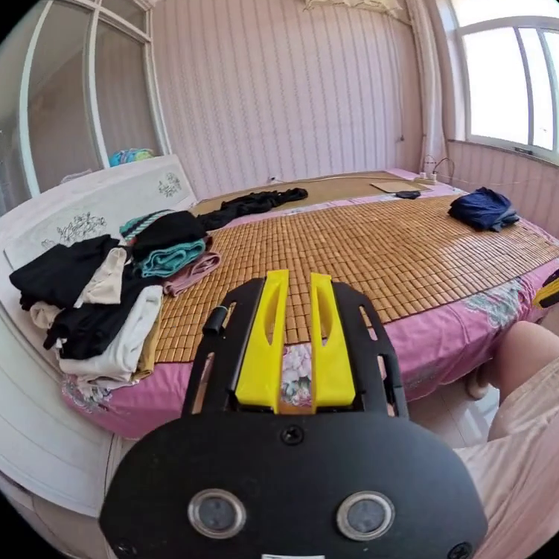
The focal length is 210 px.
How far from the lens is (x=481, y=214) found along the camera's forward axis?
2.337 feet

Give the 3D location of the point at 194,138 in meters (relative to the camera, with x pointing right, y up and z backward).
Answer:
(-0.977, 1.539, -1.906)

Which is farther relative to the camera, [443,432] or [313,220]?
[313,220]

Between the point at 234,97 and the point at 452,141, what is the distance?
2.488 meters

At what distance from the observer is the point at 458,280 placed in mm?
519

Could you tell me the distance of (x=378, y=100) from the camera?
1.665 m

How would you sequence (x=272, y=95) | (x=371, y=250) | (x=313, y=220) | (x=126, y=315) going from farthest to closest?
1. (x=272, y=95)
2. (x=313, y=220)
3. (x=371, y=250)
4. (x=126, y=315)

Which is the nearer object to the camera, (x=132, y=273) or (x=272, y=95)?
(x=132, y=273)

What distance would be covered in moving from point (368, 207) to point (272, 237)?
25.24 inches

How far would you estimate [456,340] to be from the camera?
0.404 metres

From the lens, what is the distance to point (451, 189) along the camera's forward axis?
1254 millimetres

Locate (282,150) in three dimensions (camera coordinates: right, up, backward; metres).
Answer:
(0.009, 1.422, -2.061)

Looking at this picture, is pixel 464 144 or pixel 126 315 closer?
pixel 126 315

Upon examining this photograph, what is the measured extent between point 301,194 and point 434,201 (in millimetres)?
984

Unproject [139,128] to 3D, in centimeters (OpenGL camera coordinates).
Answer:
(-164.1, 166.5, -169.5)

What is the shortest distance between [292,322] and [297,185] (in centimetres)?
175.4

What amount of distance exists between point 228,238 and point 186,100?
1896mm

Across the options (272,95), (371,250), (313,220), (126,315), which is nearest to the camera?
(126,315)

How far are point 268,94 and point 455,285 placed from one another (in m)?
2.390

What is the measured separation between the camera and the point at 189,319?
656 millimetres

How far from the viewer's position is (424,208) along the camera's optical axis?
3.341 ft

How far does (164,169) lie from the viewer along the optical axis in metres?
1.719

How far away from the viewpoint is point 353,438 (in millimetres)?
45
